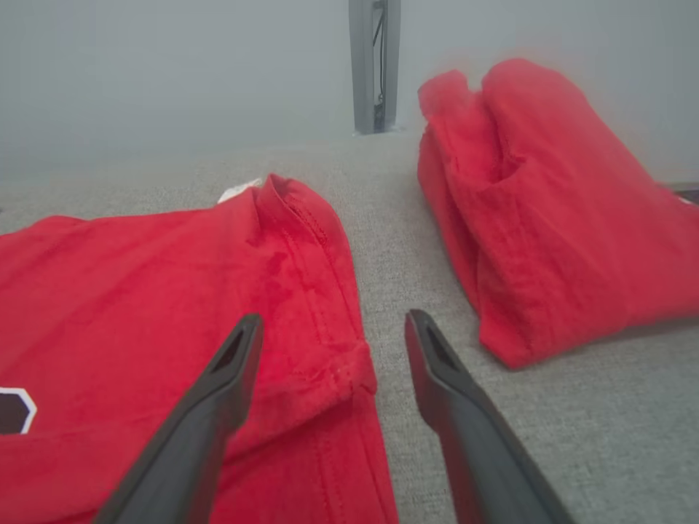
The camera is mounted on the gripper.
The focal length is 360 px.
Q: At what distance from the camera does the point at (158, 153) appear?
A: Roughly 60.1 centimetres.
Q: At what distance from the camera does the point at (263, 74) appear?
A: Roughly 54.6 centimetres.
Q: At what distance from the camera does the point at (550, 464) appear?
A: Roughly 12.5 centimetres.
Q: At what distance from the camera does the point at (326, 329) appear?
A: Roughly 15.9 centimetres.
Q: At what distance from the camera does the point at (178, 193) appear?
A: Roughly 26.8 centimetres.
